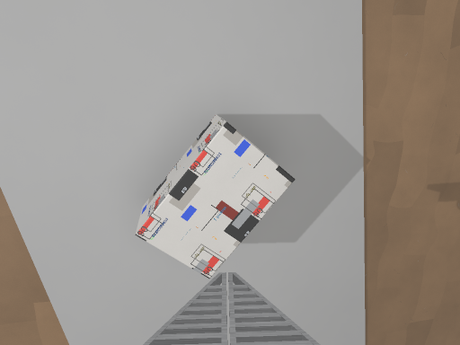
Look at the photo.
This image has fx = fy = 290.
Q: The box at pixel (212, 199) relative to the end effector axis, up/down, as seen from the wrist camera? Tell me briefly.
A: Approximately 1.0 cm up.
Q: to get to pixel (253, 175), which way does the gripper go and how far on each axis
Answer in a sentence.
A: Pixel (253, 175) is 1.9 cm right, 2.4 cm up and 7.0 cm forward.
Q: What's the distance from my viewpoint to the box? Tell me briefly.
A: Roughly 19.1 cm.
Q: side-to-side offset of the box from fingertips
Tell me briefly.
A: Approximately 0.9 cm left.
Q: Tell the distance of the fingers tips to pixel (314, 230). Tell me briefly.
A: Around 16.1 cm, I'd say.
